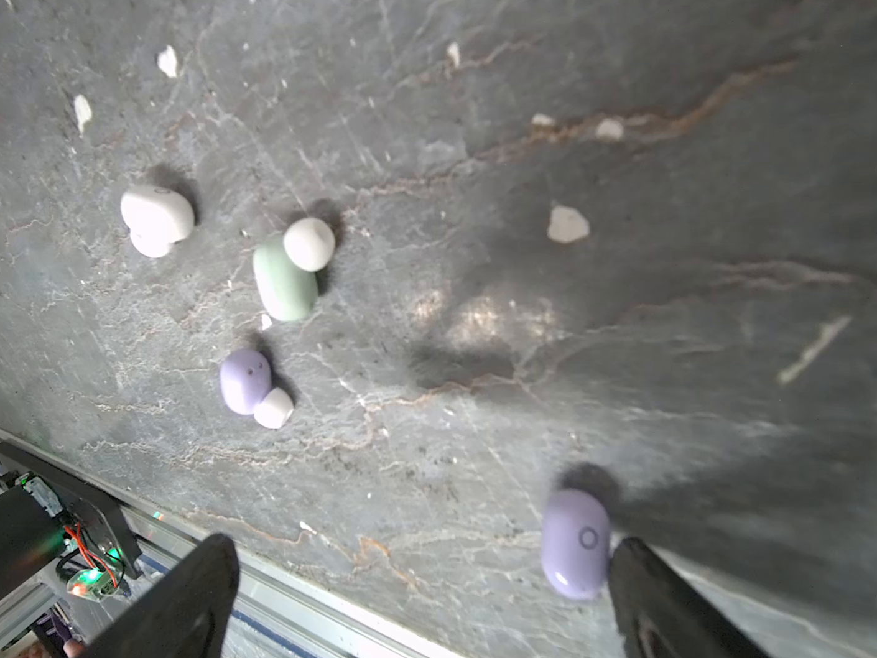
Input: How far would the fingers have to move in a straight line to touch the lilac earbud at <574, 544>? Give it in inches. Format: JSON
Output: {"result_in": 1.4}
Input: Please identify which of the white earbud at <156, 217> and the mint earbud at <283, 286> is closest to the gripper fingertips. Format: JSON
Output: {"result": "mint earbud"}
